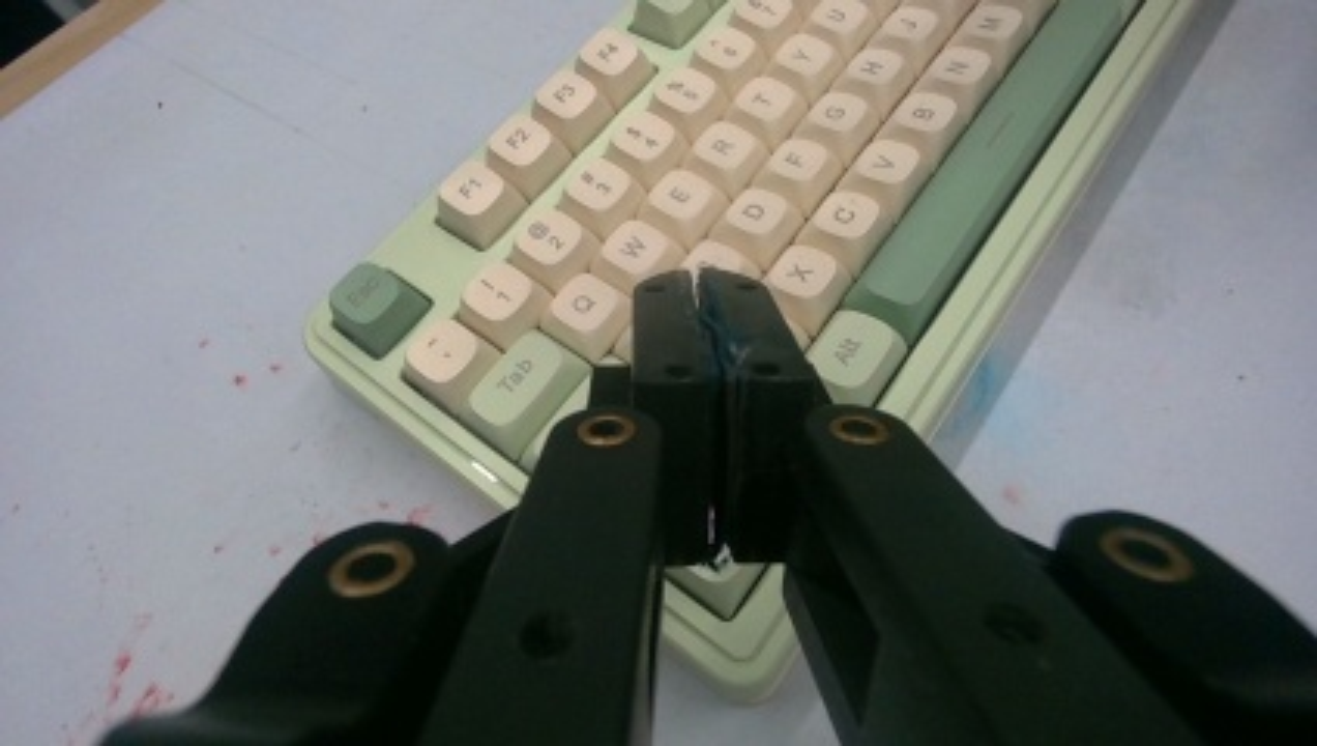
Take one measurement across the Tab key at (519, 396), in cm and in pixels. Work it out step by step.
True size ≈ 2.6 cm
Edges: (485, 439), (559, 347)
Size in pixels = √((559 - 485)² + (439 - 347)²) = 118 px
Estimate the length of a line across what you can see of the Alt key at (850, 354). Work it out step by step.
True size ≈ 1.6 cm
Edges: (823, 336), (888, 380)
Size in pixels = √((888 - 823)² + (380 - 336)²) = 78 px
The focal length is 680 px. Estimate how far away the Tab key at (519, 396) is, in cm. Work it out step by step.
Distance from the camera = focal length × true size / size in pixels = 680 × 2.6 / 118 = 15.0 cm
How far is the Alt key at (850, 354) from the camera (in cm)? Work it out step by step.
Distance from the camera = focal length × true size / size in pixels = 680 × 1.6 / 78 = 13.9 cm
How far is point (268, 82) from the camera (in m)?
0.28
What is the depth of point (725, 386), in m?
0.08
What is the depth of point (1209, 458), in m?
0.14
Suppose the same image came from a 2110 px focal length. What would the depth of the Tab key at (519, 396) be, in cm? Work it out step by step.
Distance from the camera = focal length × true size / size in pixels = 2110 × 2.6 / 118 = 46.5 cm
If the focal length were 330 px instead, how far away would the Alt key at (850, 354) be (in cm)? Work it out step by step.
Distance from the camera = focal length × true size / size in pixels = 330 × 1.6 / 78 = 6.8 cm
